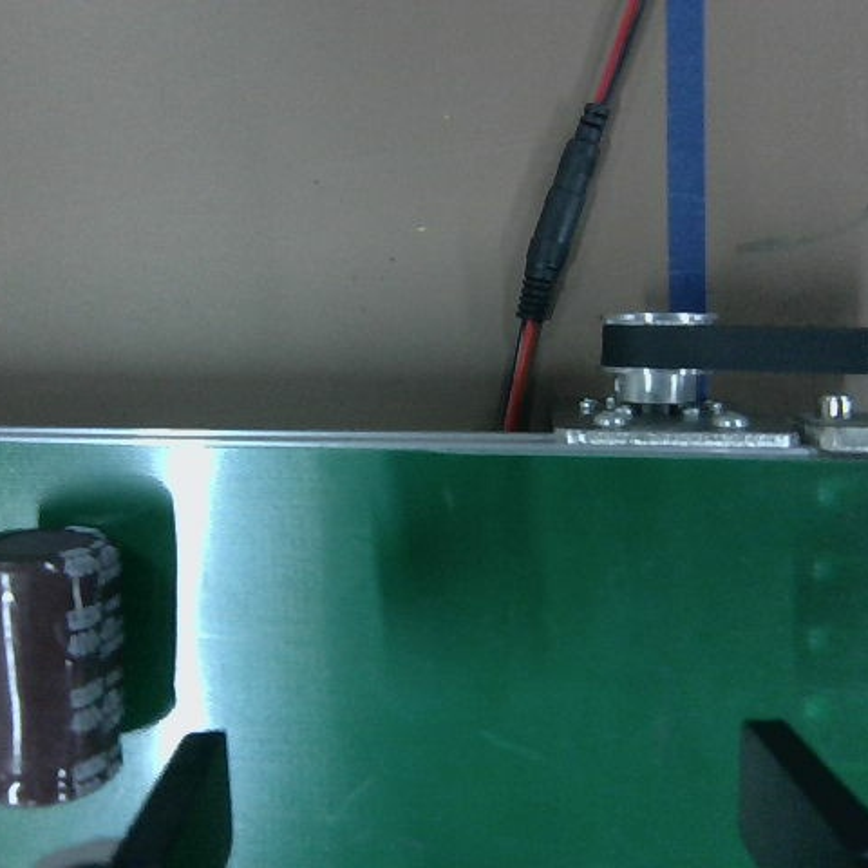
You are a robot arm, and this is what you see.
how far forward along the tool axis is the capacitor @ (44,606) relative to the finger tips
0.017 meters

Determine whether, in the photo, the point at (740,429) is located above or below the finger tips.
Above

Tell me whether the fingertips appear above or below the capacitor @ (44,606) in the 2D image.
Below

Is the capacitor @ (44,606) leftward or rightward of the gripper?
Left

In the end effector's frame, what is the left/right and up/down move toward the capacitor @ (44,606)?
Left 0.090 meters, up 0.022 meters

